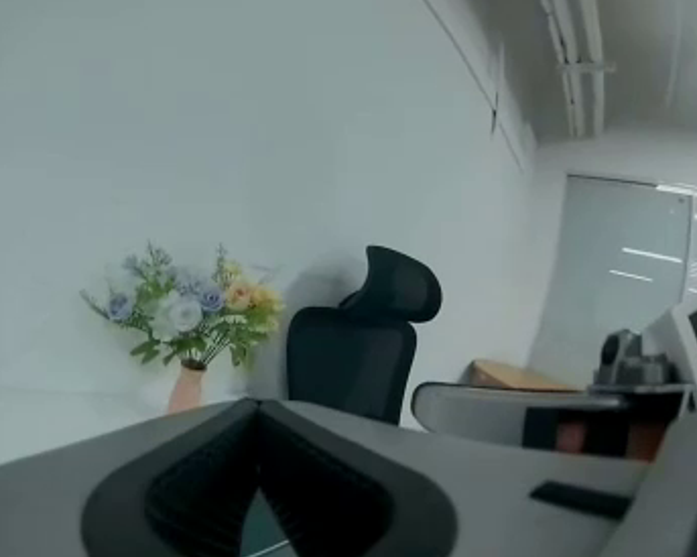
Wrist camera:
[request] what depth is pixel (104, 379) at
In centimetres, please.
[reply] 42.7 cm
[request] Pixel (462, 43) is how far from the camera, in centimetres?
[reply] 121.5 cm
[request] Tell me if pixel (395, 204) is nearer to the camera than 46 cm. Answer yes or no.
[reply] no
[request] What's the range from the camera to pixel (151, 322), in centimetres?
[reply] 35.9 cm
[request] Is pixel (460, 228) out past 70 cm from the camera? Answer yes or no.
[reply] yes
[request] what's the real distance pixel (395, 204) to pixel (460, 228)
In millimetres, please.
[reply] 579 mm
